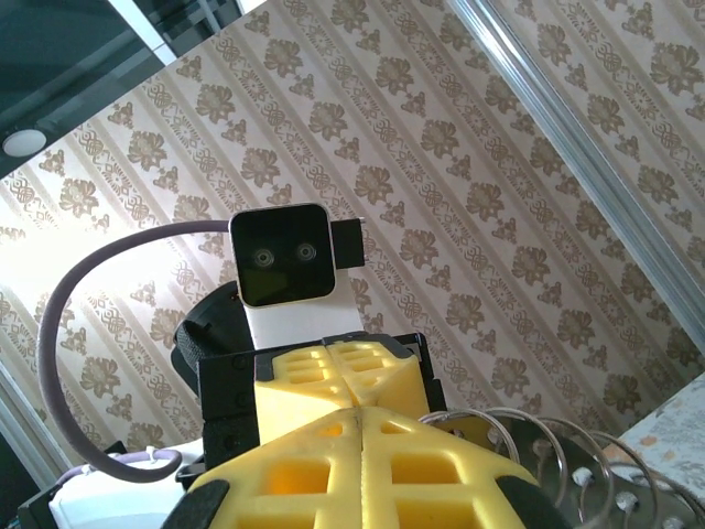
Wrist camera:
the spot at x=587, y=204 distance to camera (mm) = 750
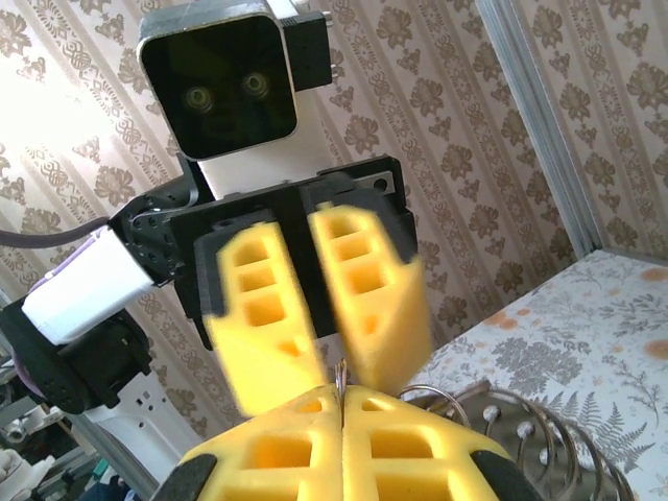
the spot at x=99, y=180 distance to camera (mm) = 693
